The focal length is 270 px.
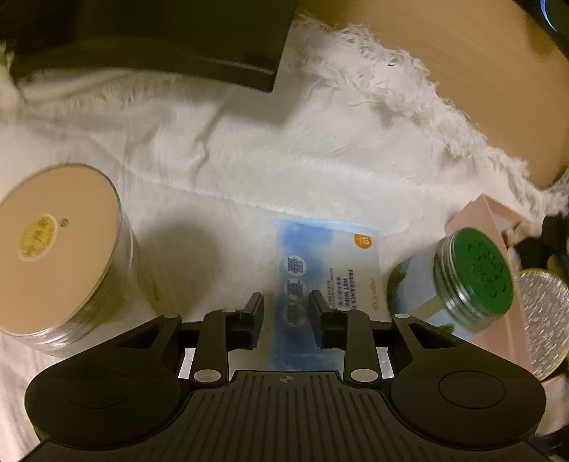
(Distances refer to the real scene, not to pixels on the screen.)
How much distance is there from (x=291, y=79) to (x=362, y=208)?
0.143 m

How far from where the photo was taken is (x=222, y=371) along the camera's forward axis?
0.062 m

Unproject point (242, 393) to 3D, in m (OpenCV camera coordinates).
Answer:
(-0.010, 0.038, 0.055)

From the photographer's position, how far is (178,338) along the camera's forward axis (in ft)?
0.265

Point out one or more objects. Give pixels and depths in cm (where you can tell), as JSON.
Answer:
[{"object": "clear round tub", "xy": [60, 256]}, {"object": "white fluffy rug", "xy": [249, 160], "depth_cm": 24.6}, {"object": "tan counter", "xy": [480, 71], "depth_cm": 21.4}]

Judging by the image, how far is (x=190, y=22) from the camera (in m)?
0.138

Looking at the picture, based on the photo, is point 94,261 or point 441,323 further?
point 441,323

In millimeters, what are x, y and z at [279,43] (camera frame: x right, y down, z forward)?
(-4, -134, 150)

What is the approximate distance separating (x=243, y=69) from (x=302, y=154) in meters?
0.111

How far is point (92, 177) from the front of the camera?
80 mm

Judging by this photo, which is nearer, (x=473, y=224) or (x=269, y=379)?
(x=269, y=379)

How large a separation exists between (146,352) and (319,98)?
0.817 ft

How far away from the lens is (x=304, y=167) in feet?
0.853

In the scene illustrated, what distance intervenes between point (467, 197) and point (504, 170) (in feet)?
0.283

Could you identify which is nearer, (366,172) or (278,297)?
(278,297)

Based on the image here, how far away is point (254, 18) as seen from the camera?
0.446ft

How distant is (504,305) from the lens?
0.119 metres

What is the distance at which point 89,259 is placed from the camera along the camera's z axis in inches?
2.46
